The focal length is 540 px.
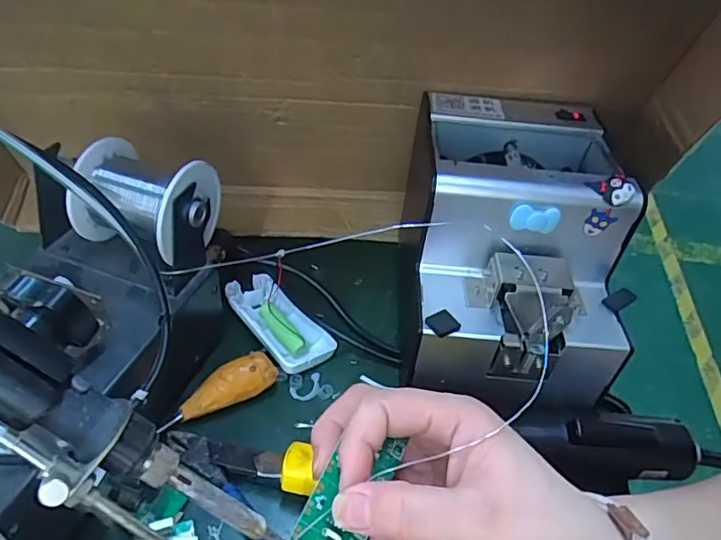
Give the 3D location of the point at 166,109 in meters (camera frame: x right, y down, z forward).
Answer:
(-0.148, -0.122, 0.407)

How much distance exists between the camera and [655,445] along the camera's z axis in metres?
0.324

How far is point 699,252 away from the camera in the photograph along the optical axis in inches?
65.66

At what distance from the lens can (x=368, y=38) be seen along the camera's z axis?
0.349 m

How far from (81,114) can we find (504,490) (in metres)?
0.392

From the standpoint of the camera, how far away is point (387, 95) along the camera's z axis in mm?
398

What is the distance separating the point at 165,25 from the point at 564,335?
313 millimetres

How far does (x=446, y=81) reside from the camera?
1.280 feet

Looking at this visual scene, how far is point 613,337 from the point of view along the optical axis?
0.319 m

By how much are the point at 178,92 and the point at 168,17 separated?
0.206ft

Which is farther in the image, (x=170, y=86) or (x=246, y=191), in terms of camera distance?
(x=246, y=191)

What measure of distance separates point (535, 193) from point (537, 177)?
0.041ft

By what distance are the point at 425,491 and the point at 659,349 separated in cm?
139.8

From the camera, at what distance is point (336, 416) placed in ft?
0.842

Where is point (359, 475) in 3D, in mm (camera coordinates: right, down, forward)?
(-1, 86, 225)

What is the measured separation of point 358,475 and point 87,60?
0.324 meters

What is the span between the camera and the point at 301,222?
0.490 meters

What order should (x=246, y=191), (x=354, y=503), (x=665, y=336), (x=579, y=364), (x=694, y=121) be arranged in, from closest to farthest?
(x=354, y=503) → (x=579, y=364) → (x=694, y=121) → (x=246, y=191) → (x=665, y=336)

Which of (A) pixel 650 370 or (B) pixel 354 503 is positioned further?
(A) pixel 650 370

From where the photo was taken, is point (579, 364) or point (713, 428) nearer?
point (579, 364)

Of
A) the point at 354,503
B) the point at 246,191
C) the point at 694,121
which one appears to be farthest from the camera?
the point at 246,191

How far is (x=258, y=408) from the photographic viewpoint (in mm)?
355

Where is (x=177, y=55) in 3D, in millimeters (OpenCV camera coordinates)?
(-123, -144, 361)
